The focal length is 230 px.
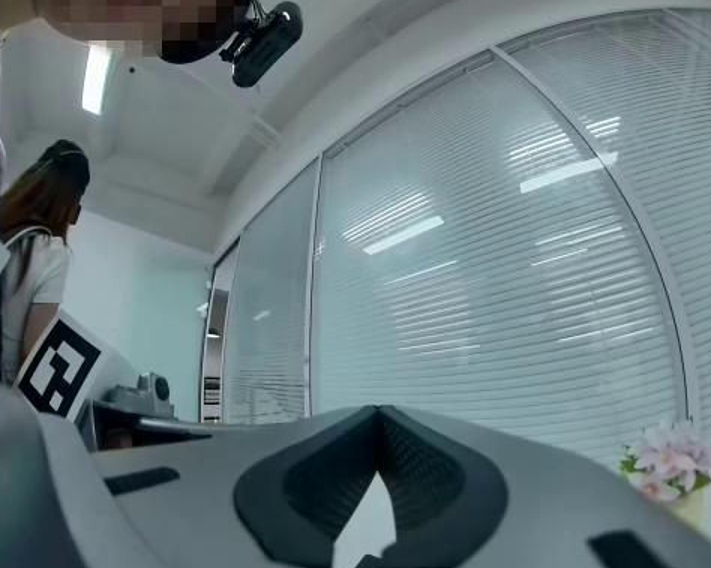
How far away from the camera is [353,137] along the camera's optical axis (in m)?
1.147

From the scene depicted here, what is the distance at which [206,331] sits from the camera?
2.101 m

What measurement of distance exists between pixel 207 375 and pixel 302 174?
2017 mm

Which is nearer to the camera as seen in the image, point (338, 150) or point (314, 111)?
point (338, 150)

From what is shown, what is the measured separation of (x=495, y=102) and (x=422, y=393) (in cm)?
99.6

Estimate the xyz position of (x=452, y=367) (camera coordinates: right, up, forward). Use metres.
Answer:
(0.237, -0.207, 0.507)

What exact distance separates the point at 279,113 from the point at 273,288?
1919 millimetres

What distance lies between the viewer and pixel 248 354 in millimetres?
1191

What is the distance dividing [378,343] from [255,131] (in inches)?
93.83

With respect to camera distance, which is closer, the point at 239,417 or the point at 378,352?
the point at 378,352

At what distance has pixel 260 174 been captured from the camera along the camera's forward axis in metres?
2.065

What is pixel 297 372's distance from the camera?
0.864 metres

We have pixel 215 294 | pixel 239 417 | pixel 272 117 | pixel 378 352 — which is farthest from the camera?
pixel 215 294

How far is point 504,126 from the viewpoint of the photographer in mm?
561

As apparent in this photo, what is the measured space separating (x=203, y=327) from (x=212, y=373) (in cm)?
47.6

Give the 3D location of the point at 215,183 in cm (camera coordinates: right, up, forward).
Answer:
(-172.3, 123.3, 248.3)

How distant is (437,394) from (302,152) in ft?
5.430

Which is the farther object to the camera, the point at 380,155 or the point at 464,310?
the point at 380,155

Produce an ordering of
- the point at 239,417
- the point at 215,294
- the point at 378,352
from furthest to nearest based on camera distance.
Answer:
the point at 215,294 > the point at 239,417 > the point at 378,352

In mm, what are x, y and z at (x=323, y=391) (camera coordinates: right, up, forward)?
(-120, -382, 758)

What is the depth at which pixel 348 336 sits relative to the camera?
29.64 inches

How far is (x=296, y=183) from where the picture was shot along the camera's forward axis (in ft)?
4.531

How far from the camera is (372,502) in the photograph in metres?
0.389
